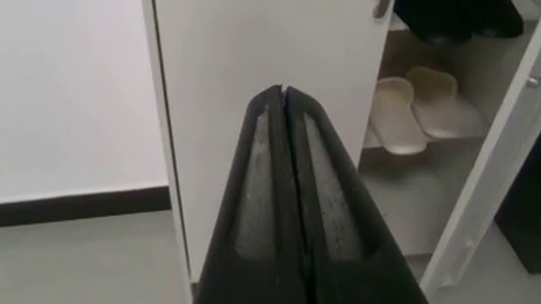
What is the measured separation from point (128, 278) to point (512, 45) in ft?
2.878

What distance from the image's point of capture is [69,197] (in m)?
1.135

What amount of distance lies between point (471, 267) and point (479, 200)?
374 millimetres

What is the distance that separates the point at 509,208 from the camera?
3.871ft

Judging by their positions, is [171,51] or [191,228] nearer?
[171,51]

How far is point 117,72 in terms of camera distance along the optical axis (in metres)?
0.936

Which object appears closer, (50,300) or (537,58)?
(537,58)

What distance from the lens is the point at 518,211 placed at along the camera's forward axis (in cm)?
115.3

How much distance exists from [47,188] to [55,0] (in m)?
0.472

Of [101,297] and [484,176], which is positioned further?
[101,297]

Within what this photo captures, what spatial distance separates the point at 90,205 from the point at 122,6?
51.7 cm

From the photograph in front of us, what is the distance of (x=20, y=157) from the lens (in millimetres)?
1041

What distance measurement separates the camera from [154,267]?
112.7 cm

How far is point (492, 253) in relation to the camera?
119.2 cm

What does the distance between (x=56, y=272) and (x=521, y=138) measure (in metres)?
0.953

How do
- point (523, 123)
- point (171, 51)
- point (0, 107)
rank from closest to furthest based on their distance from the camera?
1. point (171, 51)
2. point (523, 123)
3. point (0, 107)

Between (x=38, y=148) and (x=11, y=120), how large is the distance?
8.5 cm

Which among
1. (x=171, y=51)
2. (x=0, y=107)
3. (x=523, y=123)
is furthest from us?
(x=0, y=107)

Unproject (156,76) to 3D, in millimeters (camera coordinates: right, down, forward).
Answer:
(-133, -87, 572)

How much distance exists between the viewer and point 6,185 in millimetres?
1087

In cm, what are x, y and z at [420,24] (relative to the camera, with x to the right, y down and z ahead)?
(19.9, -17.3, 68.6)

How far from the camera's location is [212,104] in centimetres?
63.5

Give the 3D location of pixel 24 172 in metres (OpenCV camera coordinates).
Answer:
(-0.536, 0.046, 1.071)
